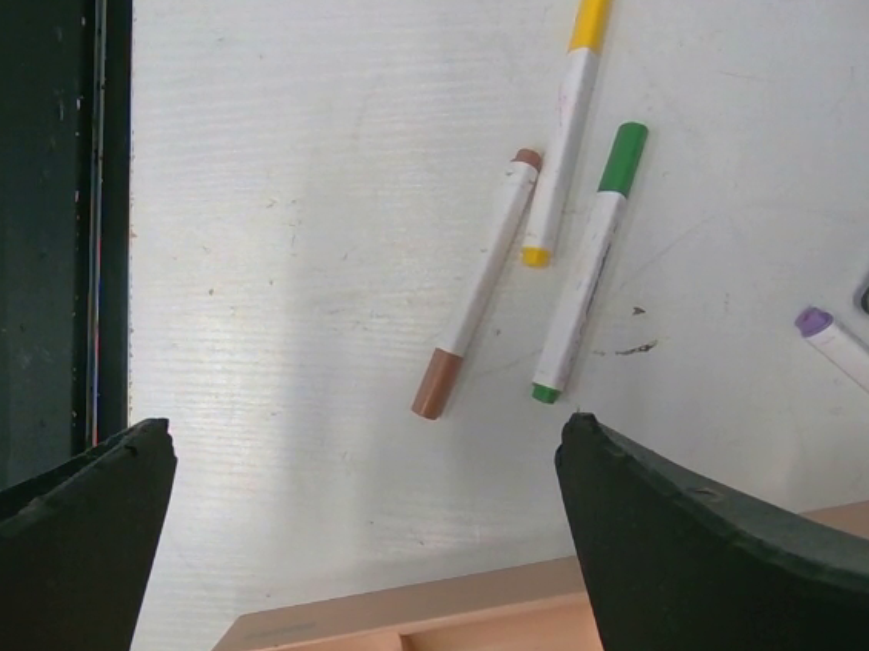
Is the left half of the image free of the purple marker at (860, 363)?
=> Yes
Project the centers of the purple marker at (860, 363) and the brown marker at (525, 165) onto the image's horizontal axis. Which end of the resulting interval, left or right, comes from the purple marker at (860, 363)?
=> Right
